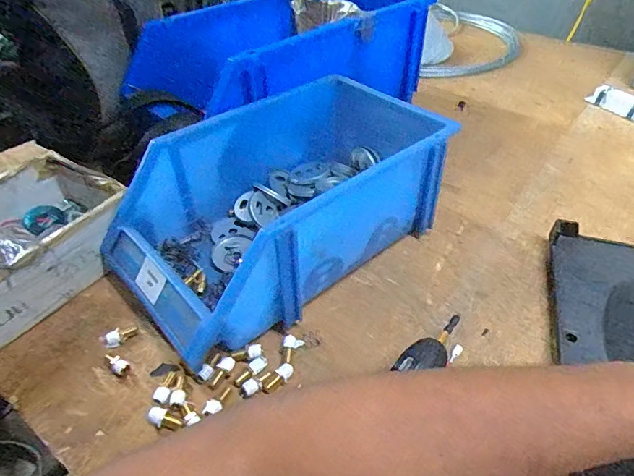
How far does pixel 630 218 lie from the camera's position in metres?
0.56

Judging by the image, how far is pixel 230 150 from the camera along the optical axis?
20.05 inches

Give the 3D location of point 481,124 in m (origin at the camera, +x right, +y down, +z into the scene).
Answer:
(0.271, -0.187, 0.738)

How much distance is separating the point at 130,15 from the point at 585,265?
0.68 metres

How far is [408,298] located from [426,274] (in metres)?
0.04

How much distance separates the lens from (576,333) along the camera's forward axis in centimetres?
40.9

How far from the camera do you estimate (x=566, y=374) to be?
25.4 cm

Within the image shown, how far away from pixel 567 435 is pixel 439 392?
0.07 metres

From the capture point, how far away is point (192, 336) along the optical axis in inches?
14.32

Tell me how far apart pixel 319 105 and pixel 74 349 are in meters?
0.38

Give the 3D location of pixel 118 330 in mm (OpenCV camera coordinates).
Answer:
(-185, 86, 416)

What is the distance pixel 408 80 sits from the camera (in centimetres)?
74.5

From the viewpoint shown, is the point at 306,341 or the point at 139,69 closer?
the point at 306,341

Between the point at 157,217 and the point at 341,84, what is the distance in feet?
0.89

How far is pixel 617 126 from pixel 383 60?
400mm

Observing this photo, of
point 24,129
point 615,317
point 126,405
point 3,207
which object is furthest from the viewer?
point 24,129

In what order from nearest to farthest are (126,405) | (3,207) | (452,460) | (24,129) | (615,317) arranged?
(452,460) < (126,405) < (615,317) < (3,207) < (24,129)

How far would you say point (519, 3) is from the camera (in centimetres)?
117.4

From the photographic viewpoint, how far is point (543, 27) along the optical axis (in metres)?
1.14

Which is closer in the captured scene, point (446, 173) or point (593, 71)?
point (446, 173)

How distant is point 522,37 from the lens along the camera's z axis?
1.04m

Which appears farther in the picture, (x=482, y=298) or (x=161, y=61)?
(x=161, y=61)

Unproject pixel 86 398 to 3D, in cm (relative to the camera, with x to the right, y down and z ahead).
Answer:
(-19.4, 13.5, 37.7)
